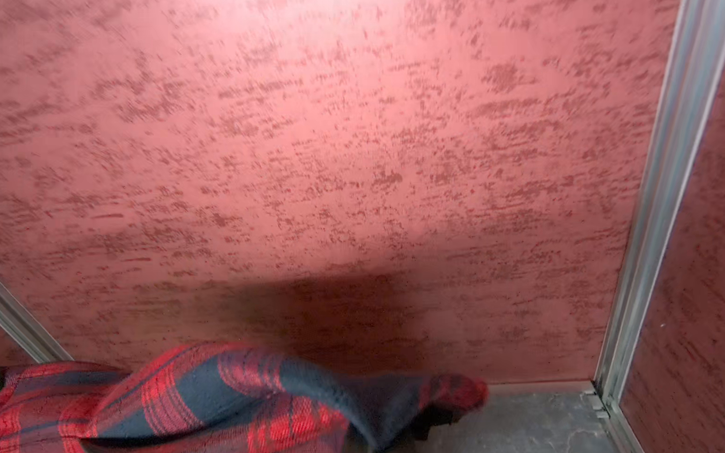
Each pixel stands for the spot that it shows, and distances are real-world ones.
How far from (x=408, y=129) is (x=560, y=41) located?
0.197m

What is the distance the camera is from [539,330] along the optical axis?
0.581 meters

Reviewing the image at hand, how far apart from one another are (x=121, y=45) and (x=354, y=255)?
408 mm

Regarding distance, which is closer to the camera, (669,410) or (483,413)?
(669,410)

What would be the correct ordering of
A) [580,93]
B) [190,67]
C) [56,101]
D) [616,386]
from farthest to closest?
[616,386], [56,101], [190,67], [580,93]

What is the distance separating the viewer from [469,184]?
45.2 cm

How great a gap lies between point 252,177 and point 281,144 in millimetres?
71

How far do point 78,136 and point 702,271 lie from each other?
0.868 m

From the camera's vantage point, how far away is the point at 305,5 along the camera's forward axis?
360 mm

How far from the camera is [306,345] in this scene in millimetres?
662

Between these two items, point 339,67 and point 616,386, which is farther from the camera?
point 616,386

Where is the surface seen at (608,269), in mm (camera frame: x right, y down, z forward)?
(402, 66, 504)

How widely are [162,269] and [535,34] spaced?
680 millimetres

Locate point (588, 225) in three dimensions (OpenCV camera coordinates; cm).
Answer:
(34.3, -0.2, 46.8)

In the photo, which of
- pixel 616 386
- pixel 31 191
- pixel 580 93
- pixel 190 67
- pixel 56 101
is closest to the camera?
pixel 580 93

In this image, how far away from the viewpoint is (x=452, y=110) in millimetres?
403

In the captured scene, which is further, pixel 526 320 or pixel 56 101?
pixel 526 320

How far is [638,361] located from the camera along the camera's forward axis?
0.532 m

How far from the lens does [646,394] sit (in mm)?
521

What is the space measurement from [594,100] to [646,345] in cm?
39.2

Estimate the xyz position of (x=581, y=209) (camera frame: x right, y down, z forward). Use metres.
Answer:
(0.324, -0.024, 0.456)

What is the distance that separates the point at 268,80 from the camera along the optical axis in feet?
1.331

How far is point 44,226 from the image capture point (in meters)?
0.579
